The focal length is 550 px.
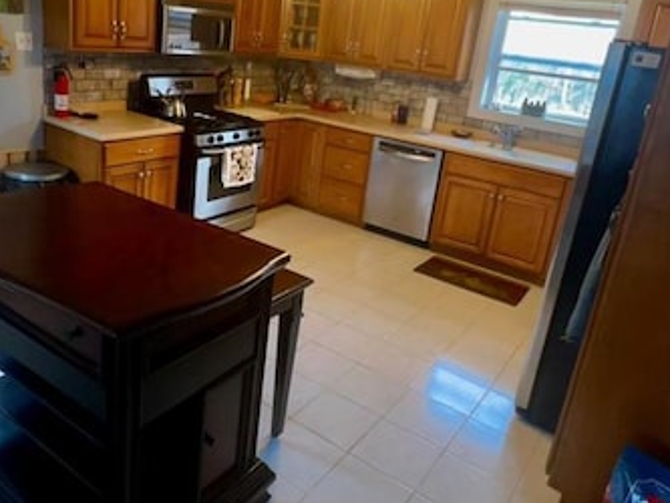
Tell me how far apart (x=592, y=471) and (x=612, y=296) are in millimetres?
658

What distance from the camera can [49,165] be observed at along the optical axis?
3280 mm

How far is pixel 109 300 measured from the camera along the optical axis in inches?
47.5

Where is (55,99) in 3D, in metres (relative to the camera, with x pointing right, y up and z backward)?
(-1.90, 1.03, -3.45)

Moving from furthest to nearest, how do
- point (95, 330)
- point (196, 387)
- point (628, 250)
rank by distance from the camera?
point (628, 250) → point (196, 387) → point (95, 330)

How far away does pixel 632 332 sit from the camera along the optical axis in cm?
190

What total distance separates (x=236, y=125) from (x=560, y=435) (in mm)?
2862

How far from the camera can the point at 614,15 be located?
13.1 ft

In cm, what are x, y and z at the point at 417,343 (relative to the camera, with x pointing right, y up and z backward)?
(44, -49, -318)

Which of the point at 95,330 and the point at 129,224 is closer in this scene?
the point at 95,330

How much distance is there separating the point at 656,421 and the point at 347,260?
2404mm

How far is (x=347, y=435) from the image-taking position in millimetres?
2406

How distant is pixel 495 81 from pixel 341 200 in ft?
5.27

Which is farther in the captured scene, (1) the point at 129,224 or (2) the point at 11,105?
(2) the point at 11,105

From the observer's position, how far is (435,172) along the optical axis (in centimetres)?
425

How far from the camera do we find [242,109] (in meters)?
4.67

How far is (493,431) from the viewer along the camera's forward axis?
258 cm

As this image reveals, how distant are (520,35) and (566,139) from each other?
2.96ft

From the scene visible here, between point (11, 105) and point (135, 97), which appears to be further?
point (135, 97)

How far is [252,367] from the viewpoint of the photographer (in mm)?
1682

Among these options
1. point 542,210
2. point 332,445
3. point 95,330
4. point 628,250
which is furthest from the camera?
point 542,210

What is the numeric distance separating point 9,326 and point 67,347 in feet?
0.81

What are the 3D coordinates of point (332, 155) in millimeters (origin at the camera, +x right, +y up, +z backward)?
(-37, 850, -4692)
